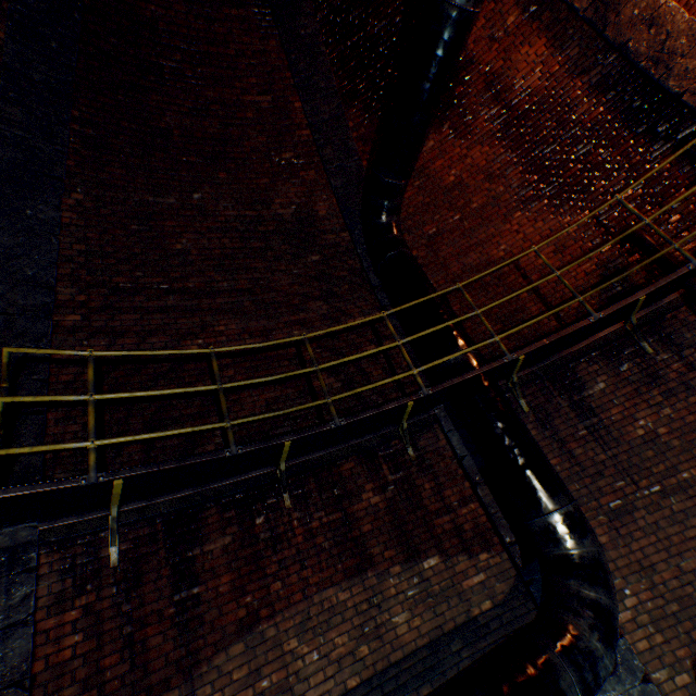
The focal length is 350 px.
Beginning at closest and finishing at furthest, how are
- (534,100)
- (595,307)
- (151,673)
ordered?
(151,673) < (595,307) < (534,100)

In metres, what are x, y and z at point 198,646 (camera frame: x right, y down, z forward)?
(-1.48, 2.95, 3.44)

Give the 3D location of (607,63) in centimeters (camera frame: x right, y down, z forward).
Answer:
(402, -441, 539)

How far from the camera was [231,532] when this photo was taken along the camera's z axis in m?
4.13

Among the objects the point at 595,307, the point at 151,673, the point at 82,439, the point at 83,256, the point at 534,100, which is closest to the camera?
the point at 151,673

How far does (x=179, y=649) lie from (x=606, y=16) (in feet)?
31.9

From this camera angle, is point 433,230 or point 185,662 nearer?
point 185,662

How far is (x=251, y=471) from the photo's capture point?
4477 mm

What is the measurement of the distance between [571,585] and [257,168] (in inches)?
279

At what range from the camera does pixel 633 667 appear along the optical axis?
3.71 meters

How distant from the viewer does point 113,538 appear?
3521mm

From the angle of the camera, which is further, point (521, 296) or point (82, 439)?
point (521, 296)

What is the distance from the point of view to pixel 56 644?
3.02 m

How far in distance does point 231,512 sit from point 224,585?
0.74 meters

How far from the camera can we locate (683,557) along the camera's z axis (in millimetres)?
4145

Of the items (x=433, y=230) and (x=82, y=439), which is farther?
(x=433, y=230)

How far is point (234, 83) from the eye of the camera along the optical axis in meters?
5.80

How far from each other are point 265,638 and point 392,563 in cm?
161

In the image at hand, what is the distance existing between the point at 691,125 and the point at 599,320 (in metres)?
3.26

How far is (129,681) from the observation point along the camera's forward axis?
10.2ft

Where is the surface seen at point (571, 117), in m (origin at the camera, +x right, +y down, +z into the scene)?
(3.67, -3.78, 5.71)

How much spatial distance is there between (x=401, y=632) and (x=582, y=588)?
2010 mm

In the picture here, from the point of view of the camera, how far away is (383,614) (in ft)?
13.3
